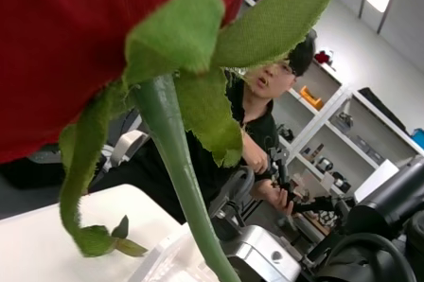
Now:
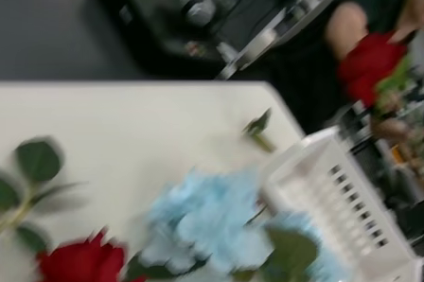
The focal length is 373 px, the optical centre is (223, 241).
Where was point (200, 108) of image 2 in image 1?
[46, 236]
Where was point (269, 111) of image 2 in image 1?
[125, 218]
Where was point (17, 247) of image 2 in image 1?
out of view
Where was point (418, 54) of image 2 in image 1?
[278, 116]
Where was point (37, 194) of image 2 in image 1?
out of view
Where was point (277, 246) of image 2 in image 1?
out of view
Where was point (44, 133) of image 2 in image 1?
out of view
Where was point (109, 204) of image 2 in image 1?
out of view
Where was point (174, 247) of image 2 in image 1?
out of view
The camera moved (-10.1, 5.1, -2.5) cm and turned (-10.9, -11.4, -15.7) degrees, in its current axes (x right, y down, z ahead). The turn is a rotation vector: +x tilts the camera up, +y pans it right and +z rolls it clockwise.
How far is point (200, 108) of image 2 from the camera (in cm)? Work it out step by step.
In image 1: (46, 236)
Lens distortion: small
Without the rotation = (46, 236) rotated by (10.9, 11.4, 15.7) degrees = (142, 131)
Disparity in x = 142 - 200 = -58 px
Pixels from centre = 142 - 223 = -81 px
Depth = (focal length * move right - pixels from centre * move ahead) / disparity = (373 * (-10.1) - (-81) * (-2.5)) / (-58) = (-3767.3 - 202.5) / (-58) = -3969.8 / (-58) = 68.4 cm
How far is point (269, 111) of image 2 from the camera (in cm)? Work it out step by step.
In image 1: (125, 218)
Lens distortion: small
Without the rotation = (125, 218) rotated by (10.9, 11.4, 15.7) degrees = (218, 131)
Disparity in x = 218 - 269 = -51 px
Pixels from centre = 218 - 223 = -5 px
Depth = (focal length * move right - pixels from centre * move ahead) / disparity = (373 * (-10.1) - (-5) * (-2.5)) / (-51) = (-3767.3 - 12.5) / (-51) = -3779.8 / (-51) = 74.1 cm
